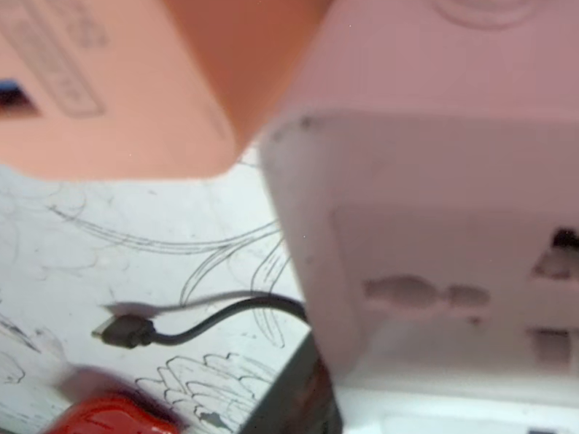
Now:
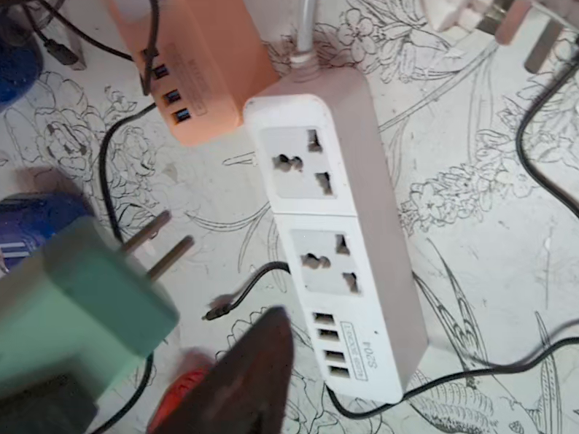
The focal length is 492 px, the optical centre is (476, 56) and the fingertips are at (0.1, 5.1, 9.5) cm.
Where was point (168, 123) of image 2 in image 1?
out of view
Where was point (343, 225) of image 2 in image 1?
[569, 419]
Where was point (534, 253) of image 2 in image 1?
out of view
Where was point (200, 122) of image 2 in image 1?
[75, 134]
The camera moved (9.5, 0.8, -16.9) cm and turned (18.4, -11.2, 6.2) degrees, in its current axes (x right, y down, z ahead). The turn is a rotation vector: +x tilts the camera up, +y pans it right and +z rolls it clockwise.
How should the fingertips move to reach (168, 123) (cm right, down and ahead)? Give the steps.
Match in image 1: out of view, so can't triangulate
Depth ≈ 24.7 cm
Right of the camera ≈ -15.4 cm
Down from the camera ≈ 3.2 cm
Offset = (right, down, depth) - fingertips = (-15.4, 3.2, 24.7) - (0.1, 5.1, 9.5) = (-15.5, -1.9, 15.2) cm
If I closed now, would that point be between the fingertips? no
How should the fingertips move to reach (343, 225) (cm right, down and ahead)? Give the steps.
Match in image 1: (569, 419)
Lens distortion: small
With the camera's turn undone = (569, 419) rotated by (-18.4, 11.2, -6.2) degrees = (810, 782)
Parallax in y = 782 - 225 = 557 px
Pixels from centre = 782 - 56 = 726 px
Depth = (focal length · move down - pixels from centre · move ahead) / parallax = (492 · 0.8 - 726 · (-16.9)) / 557 = (393.6 - (-12269.4)) / 557 = 12663 / 557 = 22.7 cm
Right of the camera ≈ -6.1 cm
Down from the camera ≈ 7.3 cm
Offset = (right, down, depth) - fingertips = (-6.1, 7.3, 22.7) - (0.1, 5.1, 9.5) = (-6.2, 2.2, 13.2) cm
If I closed now, would that point be between the fingertips? no
